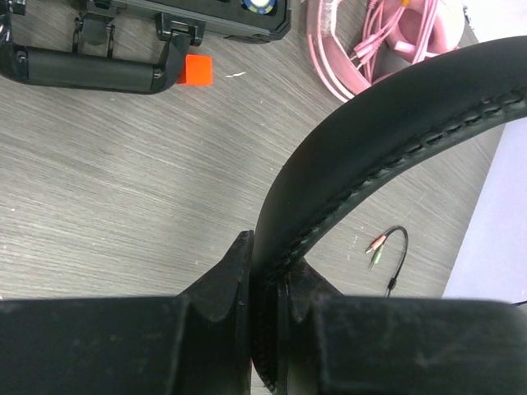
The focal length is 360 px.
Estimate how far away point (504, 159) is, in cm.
81.5
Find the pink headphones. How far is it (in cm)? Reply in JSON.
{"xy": [418, 25], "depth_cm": 41.2}
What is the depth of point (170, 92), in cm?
33.1
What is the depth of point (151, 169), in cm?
33.5
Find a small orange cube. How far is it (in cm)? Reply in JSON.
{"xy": [198, 73], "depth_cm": 31.8}
